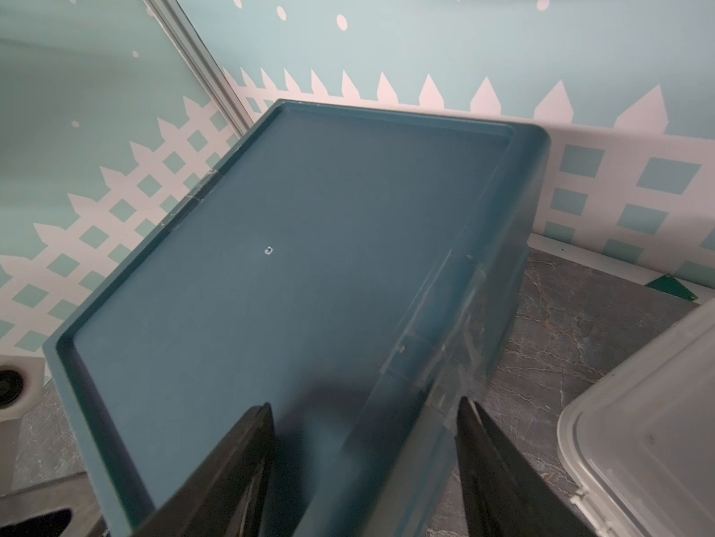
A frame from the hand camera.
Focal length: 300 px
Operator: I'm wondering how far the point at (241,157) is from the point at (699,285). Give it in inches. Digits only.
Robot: 16.5
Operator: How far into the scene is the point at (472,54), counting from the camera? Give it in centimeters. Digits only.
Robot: 27.1
